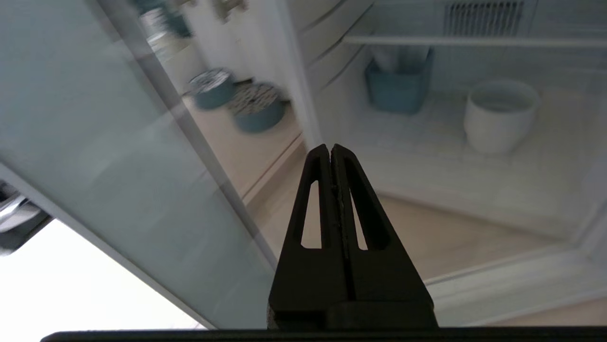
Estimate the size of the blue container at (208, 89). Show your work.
Actual size ≈ 10.9 cm
Endpoints: (194, 96), (233, 80)
Size in pixels = √((233 − 194)² + (96 − 80)²) = 42 px
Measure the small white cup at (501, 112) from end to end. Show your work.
Actual size ≈ 9.2 cm
Endpoints: (495, 153), (507, 79)
Size in pixels = √((507 − 495)² + (153 − 79)²) = 75 px
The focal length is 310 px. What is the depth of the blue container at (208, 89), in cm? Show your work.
Depth = focal length × actual size ÷ size in pixels = 310 × 10.9 ÷ 42 = 80.5 cm
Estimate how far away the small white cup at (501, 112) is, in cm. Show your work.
Depth = focal length × actual size ÷ size in pixels = 310 × 9.2 ÷ 75 = 38.0 cm
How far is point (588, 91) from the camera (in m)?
0.380
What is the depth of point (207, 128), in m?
0.742
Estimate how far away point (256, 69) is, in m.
0.668
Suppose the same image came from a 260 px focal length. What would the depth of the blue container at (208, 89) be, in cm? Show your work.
Depth = focal length × actual size ÷ size in pixels = 260 × 10.9 ÷ 42 = 67.5 cm
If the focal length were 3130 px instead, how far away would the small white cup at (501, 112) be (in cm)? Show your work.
Depth = focal length × actual size ÷ size in pixels = 3130 × 9.2 ÷ 75 = 383.9 cm
